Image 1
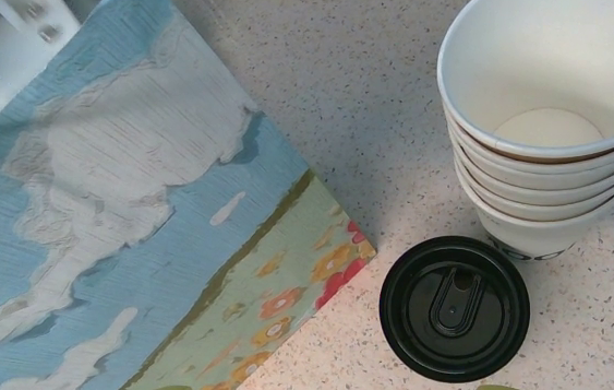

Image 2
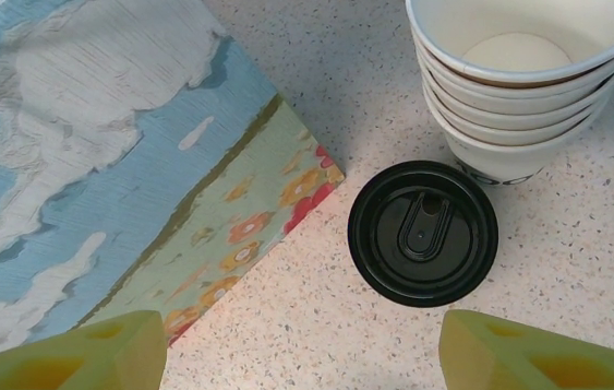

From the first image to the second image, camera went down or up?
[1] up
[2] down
2
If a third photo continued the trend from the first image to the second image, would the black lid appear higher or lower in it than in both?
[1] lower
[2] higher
2
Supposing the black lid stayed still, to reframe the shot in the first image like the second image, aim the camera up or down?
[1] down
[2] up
1
